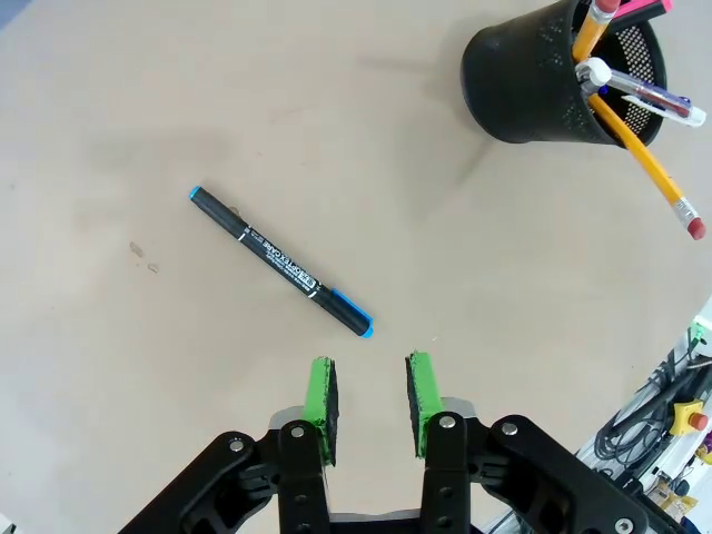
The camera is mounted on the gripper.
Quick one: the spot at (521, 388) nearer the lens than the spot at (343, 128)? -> No
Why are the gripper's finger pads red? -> They aren't red; the finger pads are bright green and black.
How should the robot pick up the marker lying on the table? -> It should turn the gripper so the jaws close across the middle of the barrel, and squeeze gently.
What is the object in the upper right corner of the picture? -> It's a black mesh cup holding pencils and pens.
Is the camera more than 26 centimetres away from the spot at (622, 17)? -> No
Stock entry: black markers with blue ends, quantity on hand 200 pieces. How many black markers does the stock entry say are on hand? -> The stock entry lists 200 pieces.
